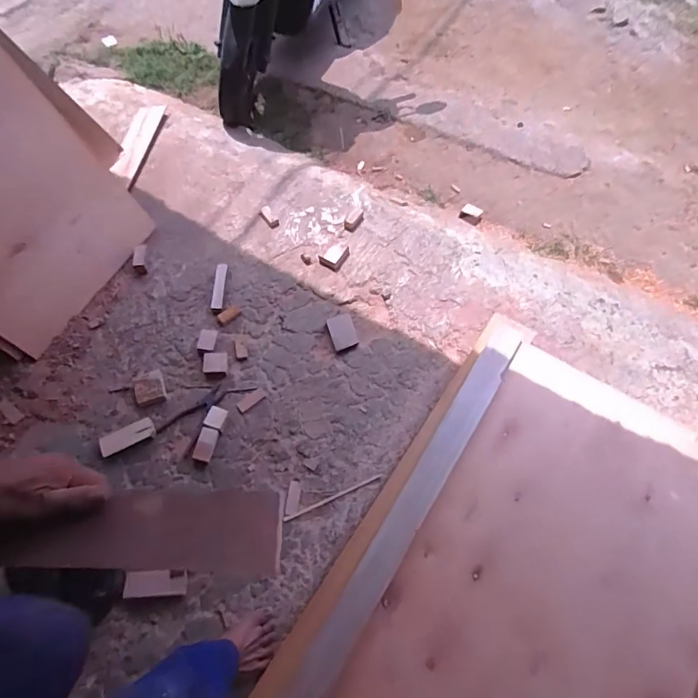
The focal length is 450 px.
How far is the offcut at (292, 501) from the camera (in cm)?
110.7
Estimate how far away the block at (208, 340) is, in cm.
126.1
